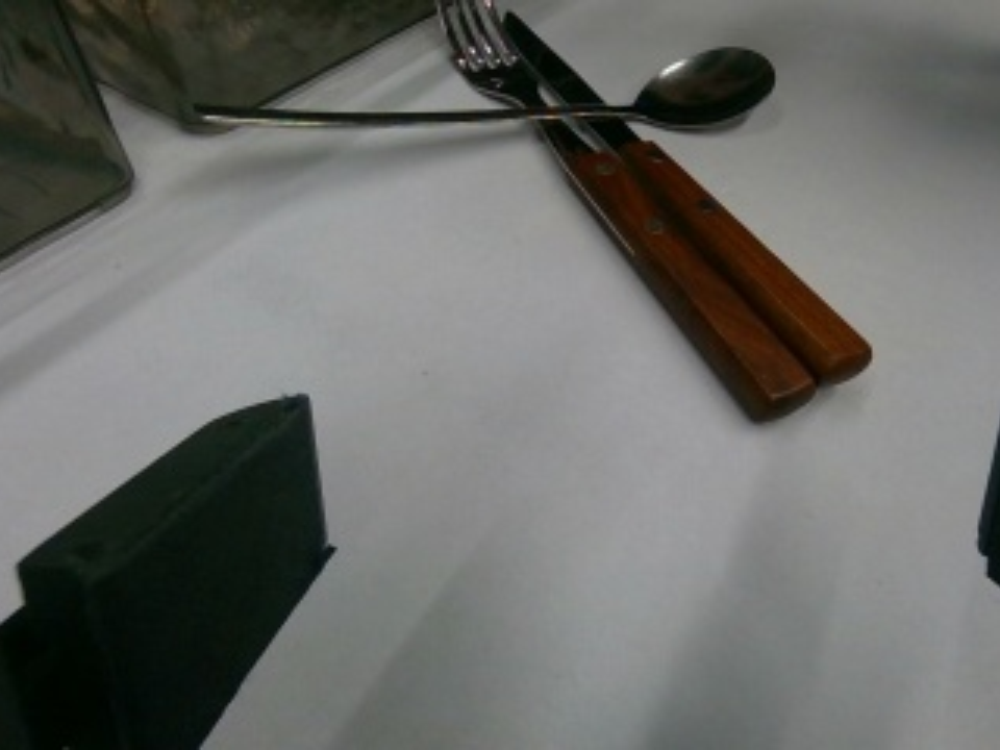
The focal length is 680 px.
**Question:** If someone dragged the spoon seen at 707,89 to the handle seen at 757,367, would that drag bring the object closer to the camera or farther from it?
**Answer:** closer

**Question:** Given the location of the knife seen at 817,335, what camera-frame translation (left/right, up/down, forward/back) would bring the handle seen at 757,367 to it? Use meters. Positive means right and down and forward.
**Answer:** (+0.015, -0.007, +0.003)

**Question:** On the screen, which way vertically is the knife seen at 817,335 from the spoon seen at 707,89? Up or down?
**Answer:** down

